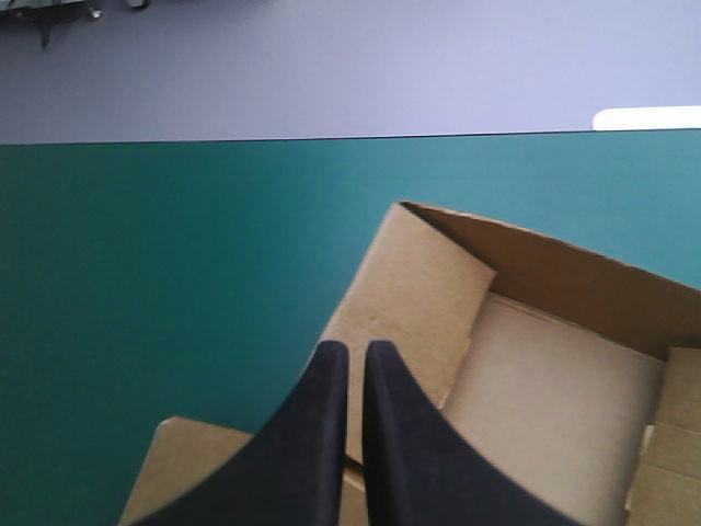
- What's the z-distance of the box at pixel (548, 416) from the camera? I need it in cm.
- 42.0 centimetres
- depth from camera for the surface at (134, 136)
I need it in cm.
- 72.6 centimetres
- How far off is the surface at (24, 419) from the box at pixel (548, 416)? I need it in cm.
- 45.4 centimetres
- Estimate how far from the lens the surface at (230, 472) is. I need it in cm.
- 7.1 centimetres
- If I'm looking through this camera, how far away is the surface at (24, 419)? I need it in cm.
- 49.5 centimetres
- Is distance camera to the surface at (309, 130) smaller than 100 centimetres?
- yep
